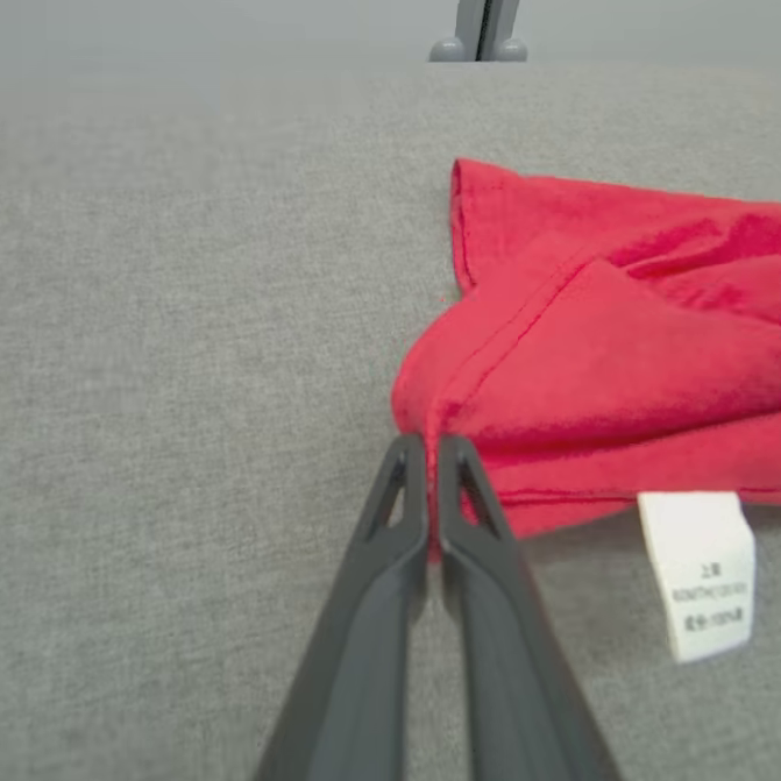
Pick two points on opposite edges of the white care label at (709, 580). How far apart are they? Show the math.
Physical span ≈ 3.1 cm
Opposite edges: (688, 493), (726, 650)
Apparent span = sqrt((726 - 688)^2 + (650 - 493)^2) = 162 px
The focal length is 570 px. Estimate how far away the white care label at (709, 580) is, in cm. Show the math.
Distance = focal length * physical span / apparent span = 570 * 3.1 / 162 = 10.9 cm
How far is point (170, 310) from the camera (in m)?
0.190
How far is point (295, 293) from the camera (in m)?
0.199
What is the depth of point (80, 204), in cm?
21.6
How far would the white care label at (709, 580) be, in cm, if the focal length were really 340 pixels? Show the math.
Distance = focal length * physical span / apparent span = 340 * 3.1 / 162 = 6.5 cm
